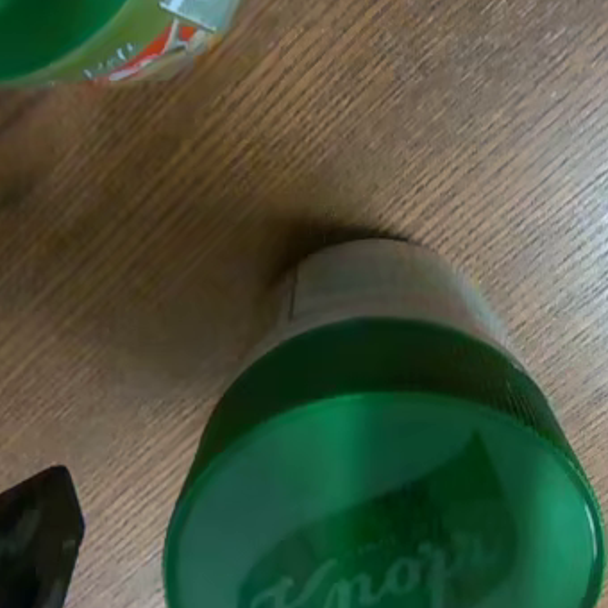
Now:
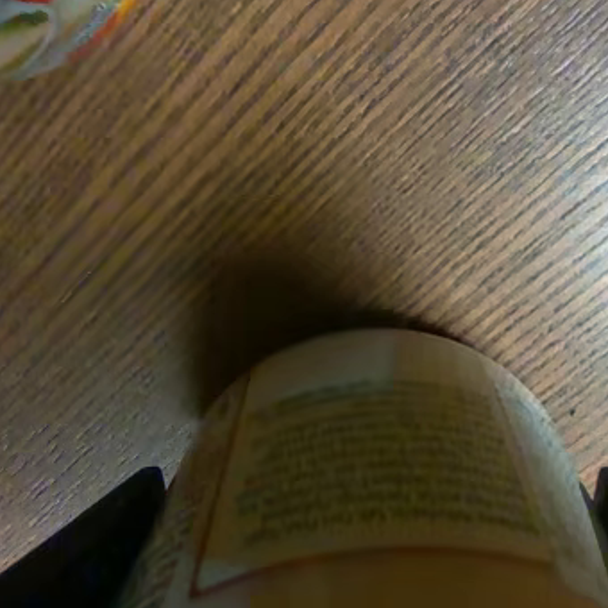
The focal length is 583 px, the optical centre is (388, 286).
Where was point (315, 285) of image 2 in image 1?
[315, 215]
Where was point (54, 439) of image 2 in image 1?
[139, 324]
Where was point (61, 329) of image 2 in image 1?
[151, 245]
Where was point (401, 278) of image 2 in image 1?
[369, 211]
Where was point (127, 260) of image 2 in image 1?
[197, 198]
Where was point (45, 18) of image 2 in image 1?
[183, 49]
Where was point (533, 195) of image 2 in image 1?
[450, 158]
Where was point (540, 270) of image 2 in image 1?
[457, 207]
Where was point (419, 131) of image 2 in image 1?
[378, 118]
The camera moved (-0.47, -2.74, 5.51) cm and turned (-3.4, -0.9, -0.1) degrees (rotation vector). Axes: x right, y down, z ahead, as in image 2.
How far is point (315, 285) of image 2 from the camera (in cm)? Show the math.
In image 1: (315, 215)
Lens distortion: small
With the camera's turn undone = (315, 215) rotated by (3.4, 0.9, 0.1) degrees = (324, 180)
Shift in y = 180 − 285 = -105 px
Pixels from centre = 180 − 286 = -106 px
Depth = (focal length × move down − pixels from centre × move ahead) / shift = (583 × (-2.74) − (-106) × 5.51) / (-105) = (-1597.42 − (-584.06)) / (-105) = -1013.36 / (-105) = 9.7 cm
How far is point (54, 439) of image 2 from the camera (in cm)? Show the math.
In image 1: (139, 324)
Lens distortion: small
With the camera's turn undone = (139, 324) rotated by (3.4, 0.9, 0.1) degrees = (150, 289)
Shift in y = 289 − 439 = -150 px
Pixels from centre = 289 − 286 = 3 px
Depth = (focal length × move down − pixels from centre × move ahead) / shift = (583 × (-2.74) − 3 × 5.51) / (-150) = (-1597.42 − 16.53) / (-150) = -1613.95 / (-150) = 10.8 cm
